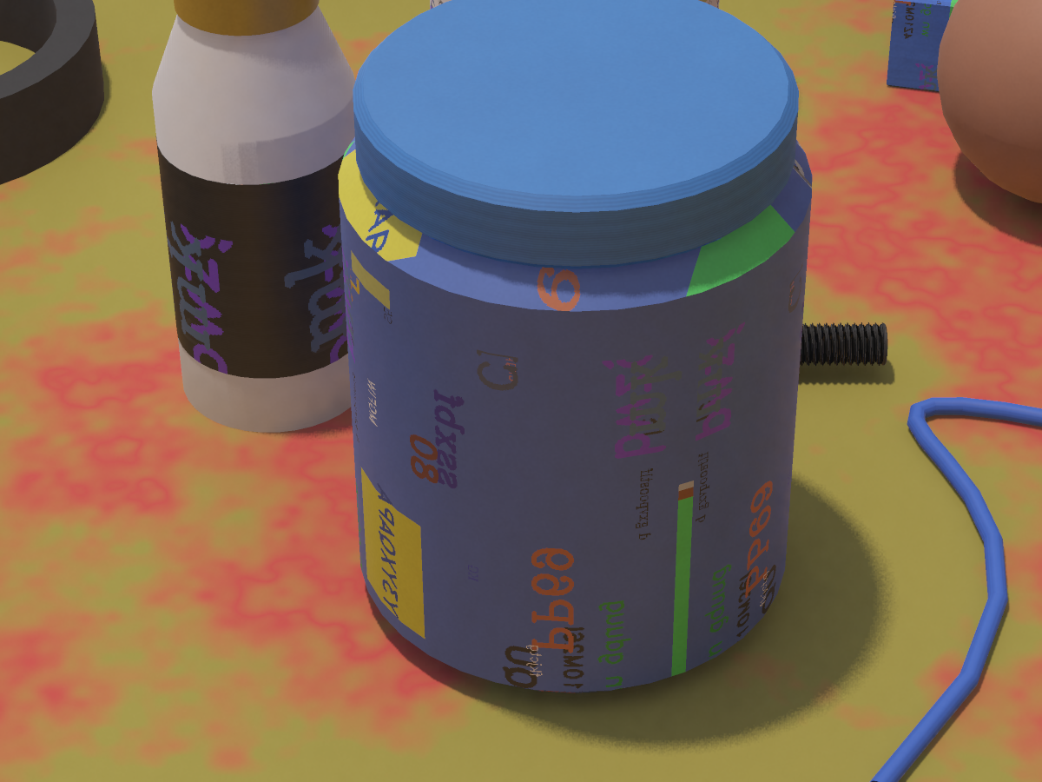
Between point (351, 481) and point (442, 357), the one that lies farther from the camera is point (351, 481).
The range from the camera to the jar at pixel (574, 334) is 17.6 in.
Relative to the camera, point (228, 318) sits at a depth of 21.9 in.
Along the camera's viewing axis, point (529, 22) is 19.1 in out.
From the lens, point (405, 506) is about 19.2 in away.
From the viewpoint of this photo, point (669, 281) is 17.6 in away.
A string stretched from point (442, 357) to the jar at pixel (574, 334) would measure 1.0 in.
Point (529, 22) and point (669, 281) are 2.7 in apart.
